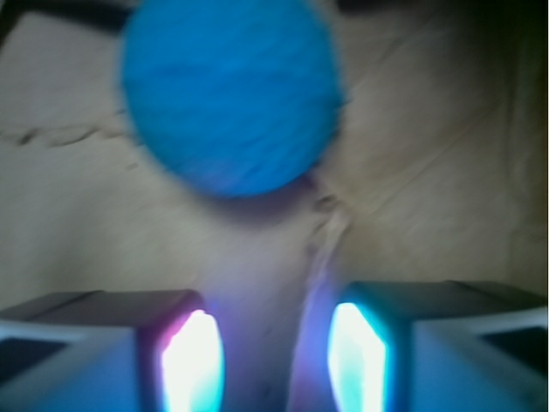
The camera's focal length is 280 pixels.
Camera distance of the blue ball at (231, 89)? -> approximately 3.6 centimetres
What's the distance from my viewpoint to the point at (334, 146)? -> approximately 6.6 centimetres
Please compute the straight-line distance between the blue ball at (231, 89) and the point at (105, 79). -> approximately 5.5 centimetres
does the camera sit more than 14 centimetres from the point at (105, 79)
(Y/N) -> N
